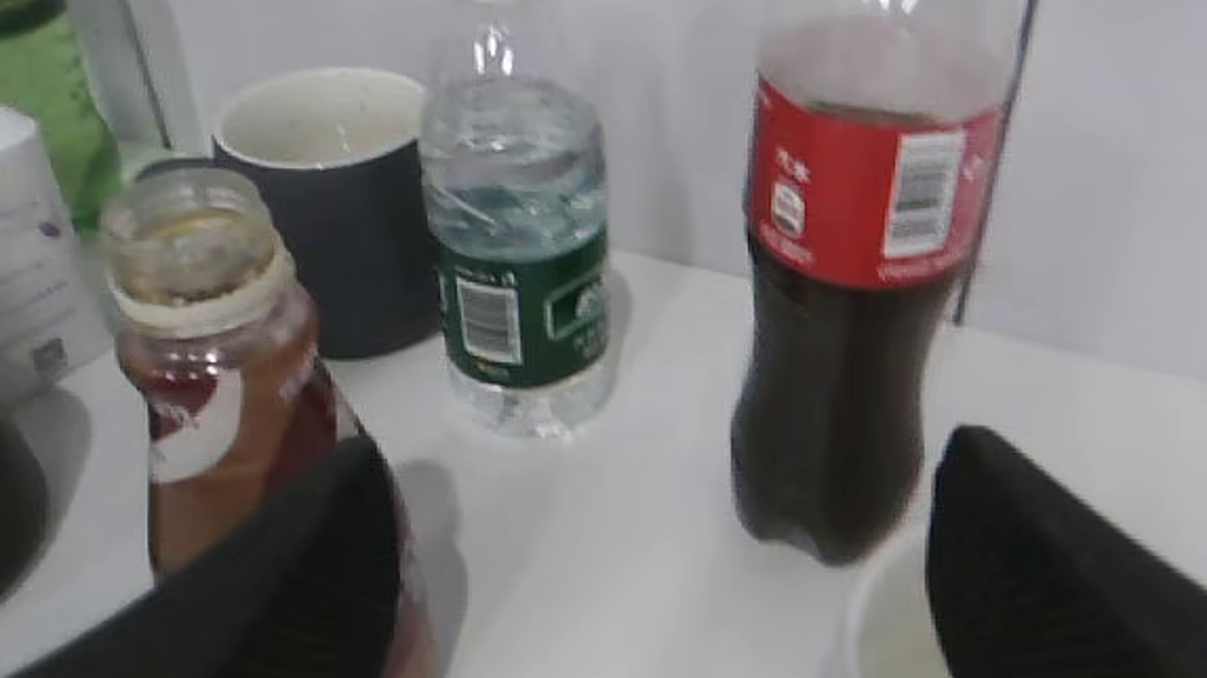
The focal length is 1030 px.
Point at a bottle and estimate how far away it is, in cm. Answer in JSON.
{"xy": [512, 135], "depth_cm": 30.4}
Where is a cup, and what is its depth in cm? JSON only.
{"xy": [321, 137], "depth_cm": 40.8}
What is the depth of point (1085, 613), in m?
0.082
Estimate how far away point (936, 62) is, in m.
0.234
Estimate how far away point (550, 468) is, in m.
0.348
